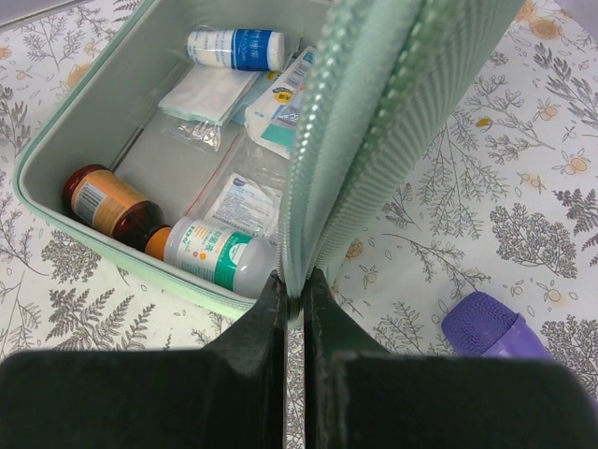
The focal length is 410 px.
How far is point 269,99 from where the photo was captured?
0.338m

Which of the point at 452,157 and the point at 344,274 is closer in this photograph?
the point at 344,274

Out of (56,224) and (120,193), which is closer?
(56,224)

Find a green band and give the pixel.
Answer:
(226, 272)

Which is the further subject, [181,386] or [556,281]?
[556,281]

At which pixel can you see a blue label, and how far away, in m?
(234, 47), 0.349 m

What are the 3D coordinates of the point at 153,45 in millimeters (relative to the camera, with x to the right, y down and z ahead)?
(-125, -154, 347)

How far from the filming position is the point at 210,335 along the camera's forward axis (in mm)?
302

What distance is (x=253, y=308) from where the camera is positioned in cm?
10.4

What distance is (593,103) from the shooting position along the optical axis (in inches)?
14.45

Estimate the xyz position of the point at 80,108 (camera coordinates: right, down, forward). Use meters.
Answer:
(-0.165, -0.088, 0.304)

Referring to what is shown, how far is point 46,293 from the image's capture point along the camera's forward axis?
32.4 cm

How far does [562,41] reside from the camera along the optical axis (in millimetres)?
399

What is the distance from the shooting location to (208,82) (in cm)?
35.9

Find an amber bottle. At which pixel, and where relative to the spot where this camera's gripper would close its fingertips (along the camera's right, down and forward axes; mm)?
(106,201), offset (-140, -37, 146)

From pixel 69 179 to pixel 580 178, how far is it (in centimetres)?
41.4

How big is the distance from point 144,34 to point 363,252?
0.253 m

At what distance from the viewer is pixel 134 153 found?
36.5cm

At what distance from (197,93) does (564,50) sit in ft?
1.166

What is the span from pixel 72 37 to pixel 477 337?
49.7 centimetres
